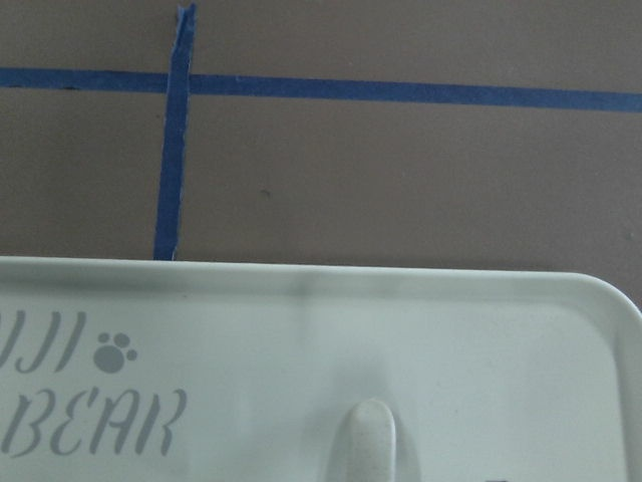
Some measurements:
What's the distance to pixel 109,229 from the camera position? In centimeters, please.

19.5 centimeters

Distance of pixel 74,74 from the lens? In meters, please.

0.208 meters

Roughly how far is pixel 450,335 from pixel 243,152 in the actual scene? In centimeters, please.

11.8 centimeters

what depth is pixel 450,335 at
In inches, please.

7.6 inches

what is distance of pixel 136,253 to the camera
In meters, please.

0.194 meters

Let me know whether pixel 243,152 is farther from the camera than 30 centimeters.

no

